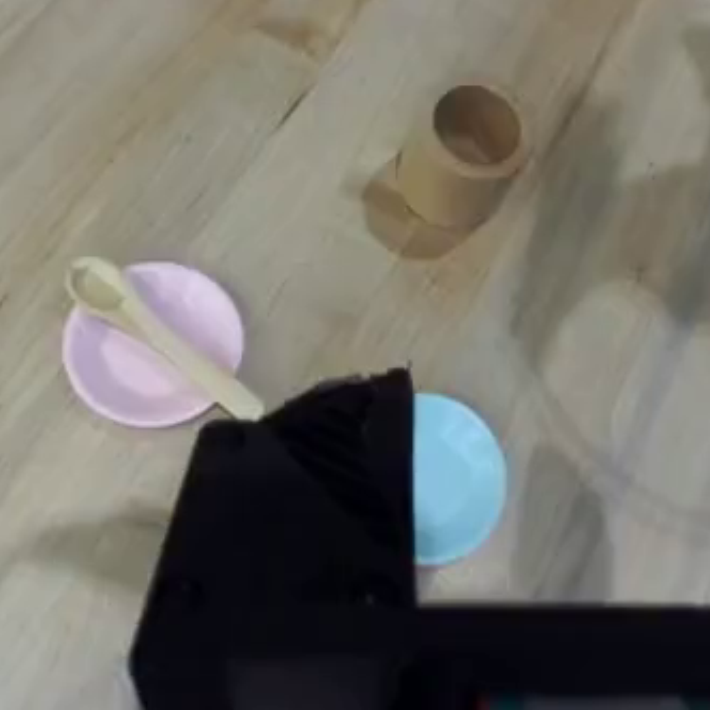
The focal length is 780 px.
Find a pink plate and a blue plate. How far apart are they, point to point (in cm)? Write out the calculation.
Pink plate: pixel (129, 386), depth ≈ 35.3 cm
Blue plate: pixel (456, 452), depth ≈ 37.0 cm
Difference in the image plane ≈ 15.3 cm
Depth difference = 37.0 - 35.3 = 1.7 cm
Straight-line distance = sqrt(difference in the image plane^2 + depth difference^2) = sqrt(15.3^2 + 1.7^2) = 15.4 cm
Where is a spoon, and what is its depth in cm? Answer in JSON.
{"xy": [101, 289], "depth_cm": 35.3}
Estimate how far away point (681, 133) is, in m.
0.465
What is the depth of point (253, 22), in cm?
43.1
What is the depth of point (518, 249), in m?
0.420
